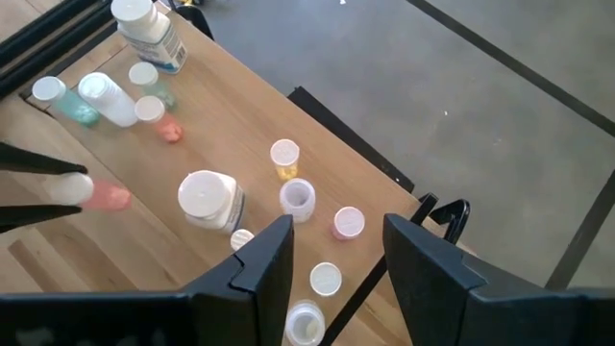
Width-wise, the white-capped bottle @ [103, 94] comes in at 3.2 cm.
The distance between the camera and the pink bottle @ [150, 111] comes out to 29.9 cm.
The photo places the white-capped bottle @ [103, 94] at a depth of 30.5 cm.
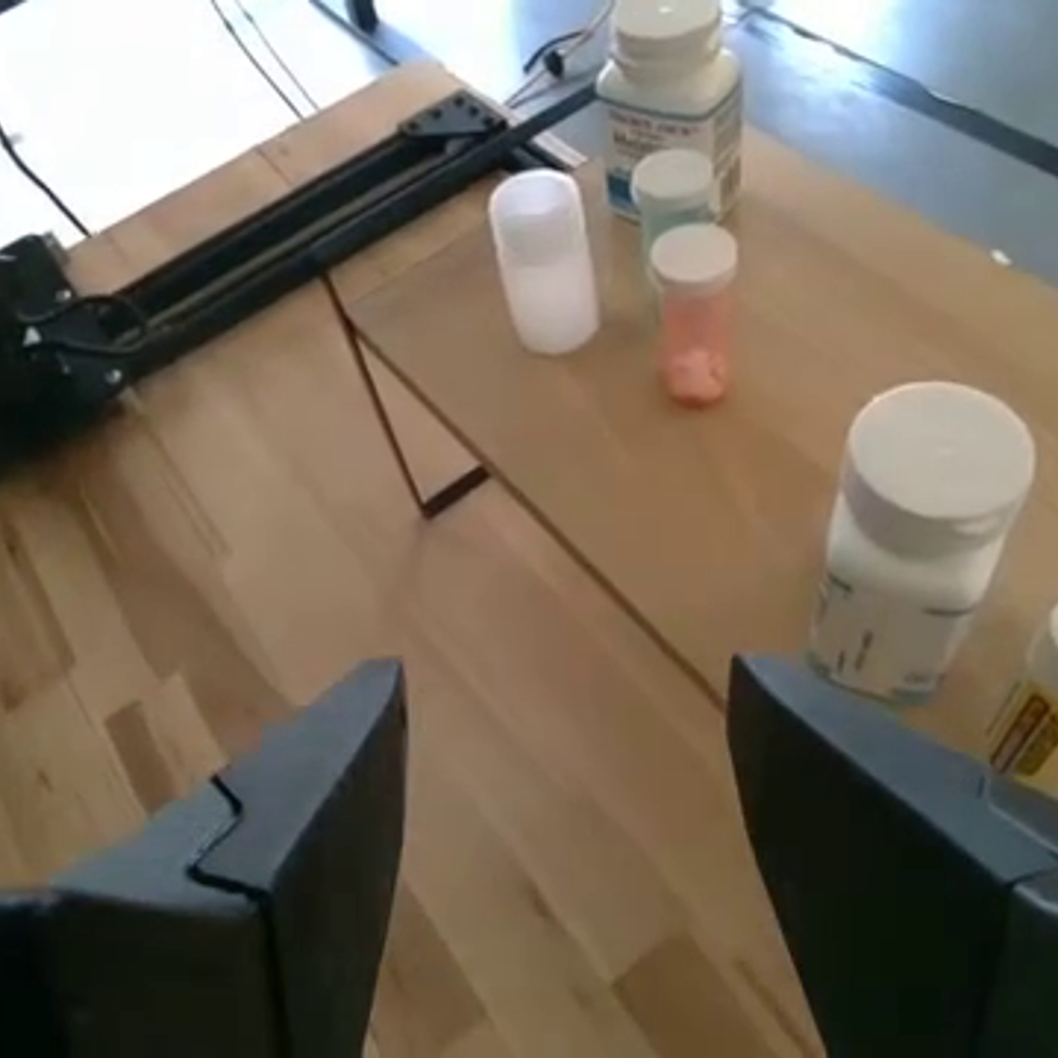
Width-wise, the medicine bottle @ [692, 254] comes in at 2.4 cm.
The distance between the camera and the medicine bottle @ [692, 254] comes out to 29.5 cm.
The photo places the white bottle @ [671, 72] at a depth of 34.1 cm.
